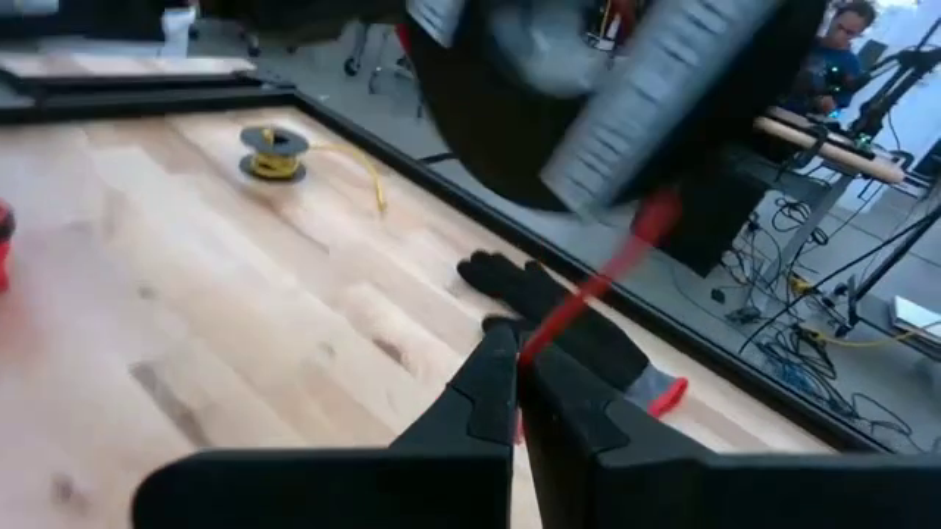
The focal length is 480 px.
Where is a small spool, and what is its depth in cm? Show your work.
Position in the image: (272, 166)
Edge pixels: (274, 127), (274, 182)
Apparent span = 182 − 127 = 55 px
True span ≈ 6.0 cm
Distance from the camera = focal length × true span / apparent span = 480 × 6.0 / 55 = 52.4 cm
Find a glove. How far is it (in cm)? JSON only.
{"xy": [593, 340], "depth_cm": 40.2}
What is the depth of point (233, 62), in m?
0.702
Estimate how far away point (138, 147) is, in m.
0.473
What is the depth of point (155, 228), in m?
0.385
